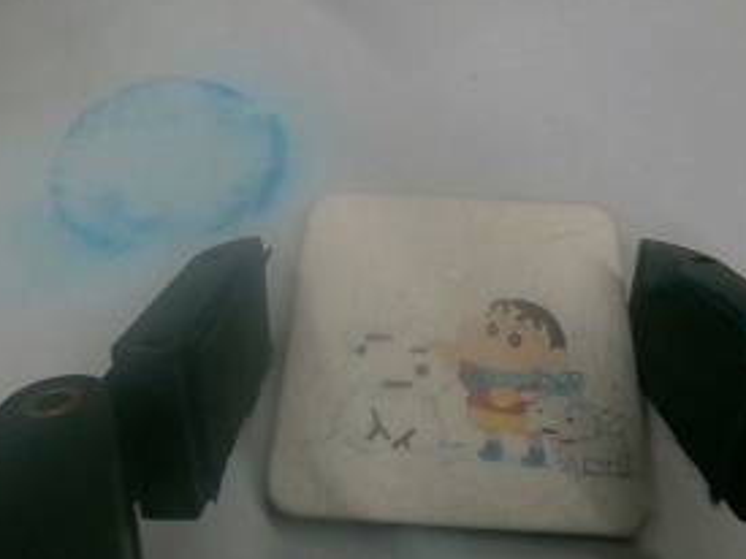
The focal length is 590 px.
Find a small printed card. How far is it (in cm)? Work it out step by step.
Pixel: (459, 411)
Opposite edges: (289, 353), (633, 372)
Apparent span = sqrt((633 - 289)**2 + (372 - 353)**2) = 345 px
Real span ~ 5.2 cm
Distance from the camera = focal length * real span / apparent span = 590 * 5.2 / 345 = 8.9 cm
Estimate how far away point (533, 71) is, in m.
0.133
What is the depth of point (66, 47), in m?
0.137
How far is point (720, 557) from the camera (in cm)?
8.8
